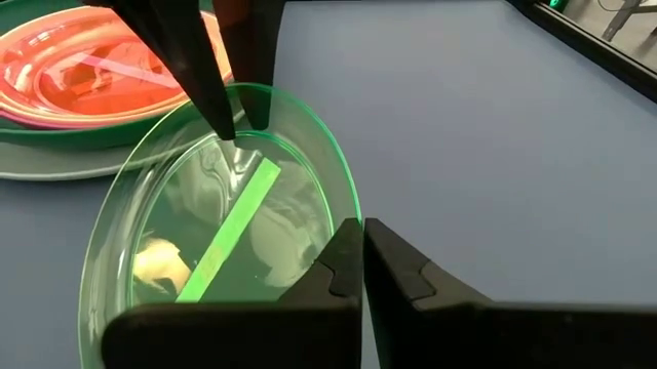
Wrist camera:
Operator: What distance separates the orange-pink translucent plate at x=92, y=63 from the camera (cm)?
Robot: About 27.4 cm from the camera.
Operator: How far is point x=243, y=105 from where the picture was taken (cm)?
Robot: 15.0 cm.
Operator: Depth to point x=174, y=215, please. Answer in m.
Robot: The depth is 0.155 m.
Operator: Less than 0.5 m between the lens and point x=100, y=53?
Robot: Yes.
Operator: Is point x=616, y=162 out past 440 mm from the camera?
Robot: No.
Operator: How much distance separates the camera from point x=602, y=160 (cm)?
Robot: Approximately 27.3 cm.
